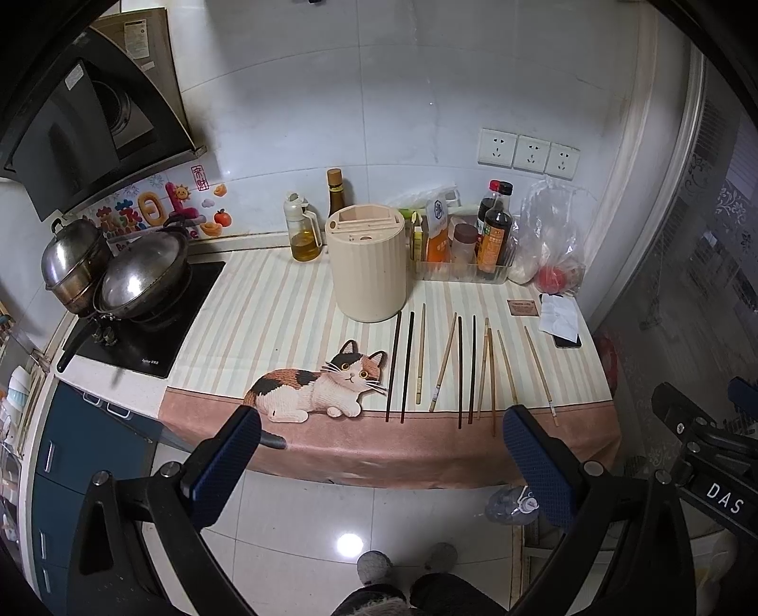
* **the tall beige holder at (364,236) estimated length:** 9.5 inches
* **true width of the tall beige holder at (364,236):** 5.6 inches
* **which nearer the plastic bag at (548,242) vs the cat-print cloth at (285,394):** the cat-print cloth
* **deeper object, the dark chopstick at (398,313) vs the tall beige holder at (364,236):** the dark chopstick
